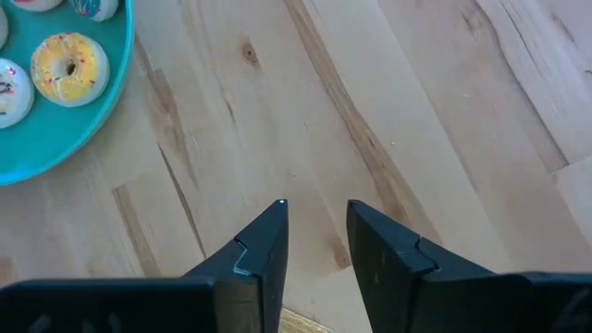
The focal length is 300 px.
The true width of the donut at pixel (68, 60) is 4.9 cm.
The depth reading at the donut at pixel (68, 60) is 19.5 cm.
